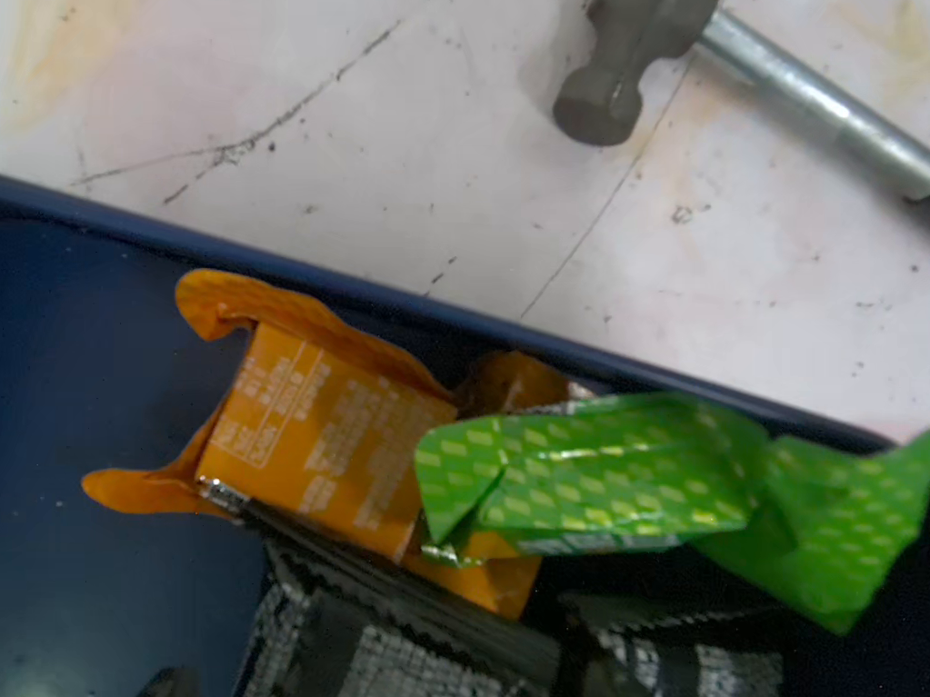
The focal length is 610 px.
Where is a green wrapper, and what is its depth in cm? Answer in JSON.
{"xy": [655, 470], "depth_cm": 9.6}
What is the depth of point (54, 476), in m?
0.126
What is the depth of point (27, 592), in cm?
12.5
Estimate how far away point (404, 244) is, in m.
0.136
